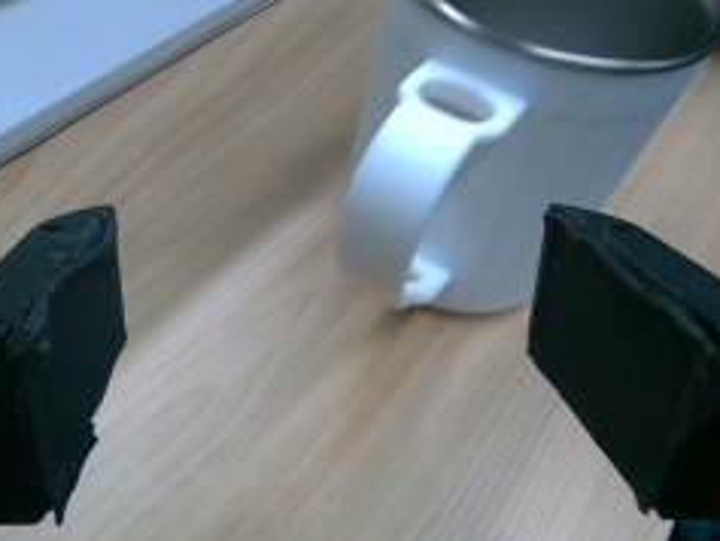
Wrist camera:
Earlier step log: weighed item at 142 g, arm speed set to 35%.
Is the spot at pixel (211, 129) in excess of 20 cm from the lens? Yes.
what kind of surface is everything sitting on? light wood-grain surface
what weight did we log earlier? 142 g
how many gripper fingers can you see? two
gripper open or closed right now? open
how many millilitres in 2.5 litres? 2.5 litres is 2500 millilitres.
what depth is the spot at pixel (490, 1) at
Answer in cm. ~21.6 cm.
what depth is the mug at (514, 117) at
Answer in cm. ~16.0 cm.
